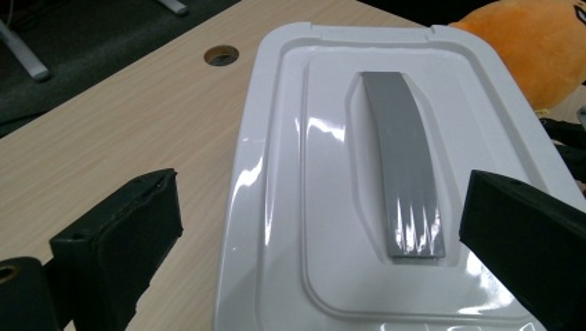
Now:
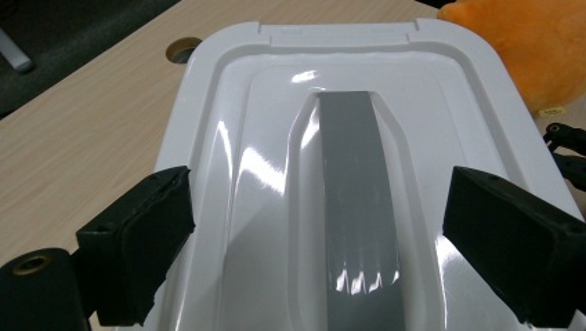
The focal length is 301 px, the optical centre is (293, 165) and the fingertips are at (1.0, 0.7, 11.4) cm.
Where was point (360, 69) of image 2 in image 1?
[391, 58]
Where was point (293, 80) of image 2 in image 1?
[341, 64]
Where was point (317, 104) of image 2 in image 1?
[361, 80]
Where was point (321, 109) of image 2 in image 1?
[365, 84]
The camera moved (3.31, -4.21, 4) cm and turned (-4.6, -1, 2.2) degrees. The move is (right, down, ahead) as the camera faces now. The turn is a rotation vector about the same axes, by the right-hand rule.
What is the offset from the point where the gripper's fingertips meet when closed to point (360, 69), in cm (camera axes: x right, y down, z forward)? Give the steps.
Match in image 1: (391, 58)
Lens distortion: small
With the camera's turn undone = (391, 58) rotated by (4.6, 1, -2.2) degrees = (395, 25)
Shift in y = 25 - 69 = -44 px
Pixels from centre = 25 - 165 = -140 px
Depth = (focal length × move down - pixels from centre × move ahead) / shift = (301 × (-4.21) - (-140) × 4) / (-44) = (-1267.21 - (-560)) / (-44) = -707.21 / (-44) = 16.1 cm
Right of the camera = (x - centre x) × depth / focal length = (360 - 293) × 16.1 / 301 = 3.6 cm
Down from the camera = (y - centre y) × depth / focal length = (69 - 165) × 16.1 / 301 = -5.1 cm
Offset = (right, down, depth) - fingertips = (3.6, -5.1, 16.1) - (1.0, 0.7, 11.4) = (2.6, -5.8, 4.7) cm
Between the fingers? no
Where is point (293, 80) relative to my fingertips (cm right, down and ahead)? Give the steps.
Match in image 1: (341, 64)
Lens distortion: small
With the camera's turn undone = (341, 64) rotated by (4.6, 1, -2.2) degrees = (343, 34)
Shift in x = 343 - 293 = 50 px
Pixels from centre = 343 - 293 = 50 px
Depth = (focal length × move right - pixels from centre × move ahead) / shift = (301 × 3.31 - 50 × 4) / 50 = (996.31 - 200) / 50 = 796.31 / 50 = 15.9 cm
Right of the camera = (x - centre x) × depth / focal length = (293 - 293) × 15.9 / 301 = 0.0 cm
Down from the camera = (y - centre y) × depth / focal length = (80 - 165) × 15.9 / 301 = -4.5 cm
Offset = (right, down, depth) - fingertips = (0.0, -4.5, 15.9) - (1.0, 0.7, 11.4) = (-1.0, -5.2, 4.5) cm
Between the fingers? no
